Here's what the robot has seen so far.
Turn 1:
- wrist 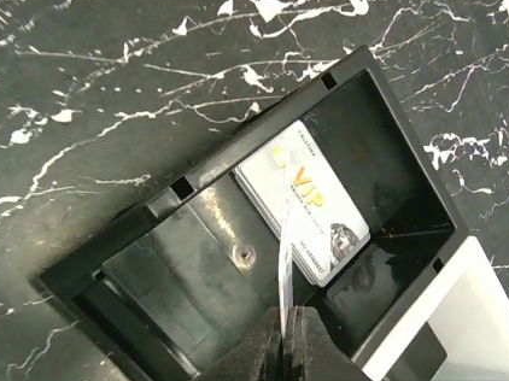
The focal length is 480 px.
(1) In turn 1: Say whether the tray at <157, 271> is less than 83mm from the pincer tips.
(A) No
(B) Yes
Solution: A
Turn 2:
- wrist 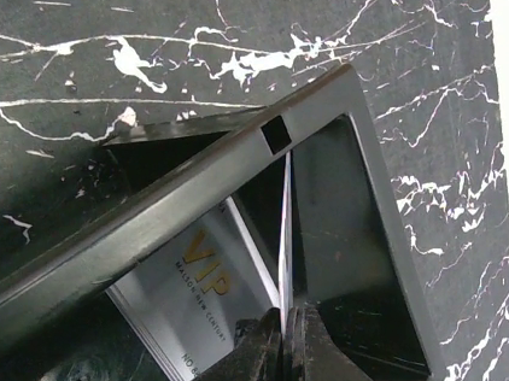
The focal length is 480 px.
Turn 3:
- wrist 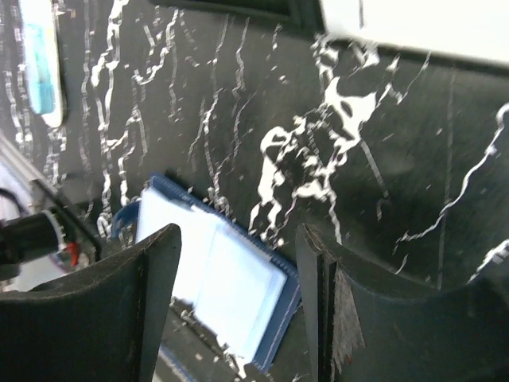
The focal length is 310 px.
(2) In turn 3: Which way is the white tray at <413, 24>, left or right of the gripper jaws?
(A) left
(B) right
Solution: B
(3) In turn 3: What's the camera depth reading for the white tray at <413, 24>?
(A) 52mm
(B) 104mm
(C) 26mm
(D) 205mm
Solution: B
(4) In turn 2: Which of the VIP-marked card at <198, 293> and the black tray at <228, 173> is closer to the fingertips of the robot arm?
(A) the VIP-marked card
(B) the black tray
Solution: A
